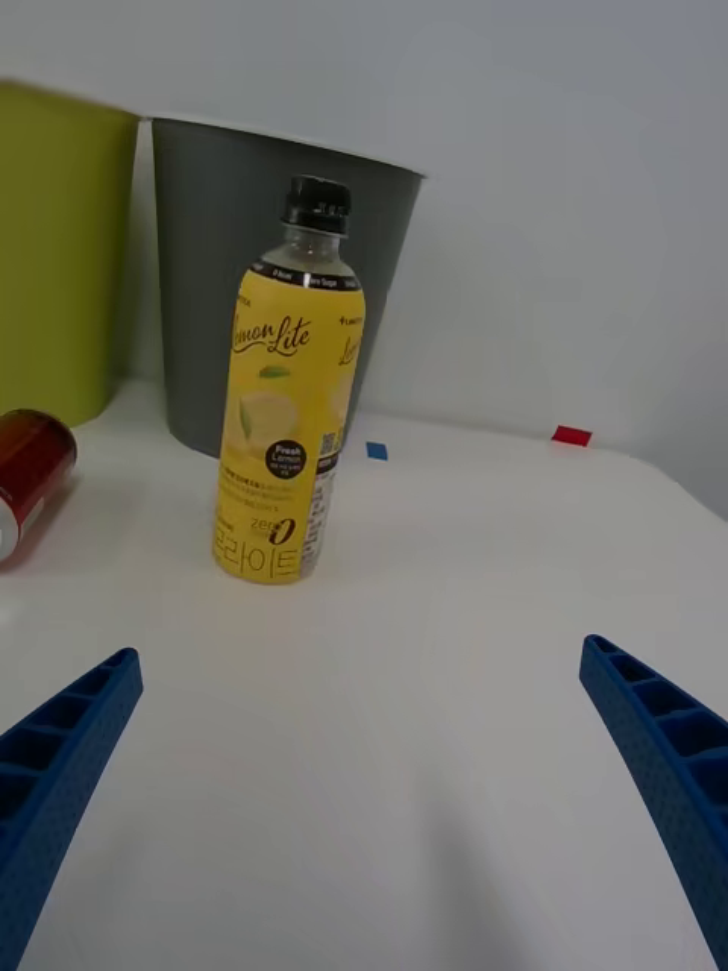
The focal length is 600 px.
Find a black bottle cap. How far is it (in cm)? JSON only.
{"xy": [307, 201], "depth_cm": 26.2}
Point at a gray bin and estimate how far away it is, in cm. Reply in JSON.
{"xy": [213, 204], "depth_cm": 37.4}
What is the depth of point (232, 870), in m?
0.196
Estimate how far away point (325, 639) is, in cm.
30.7
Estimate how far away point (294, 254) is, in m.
0.271
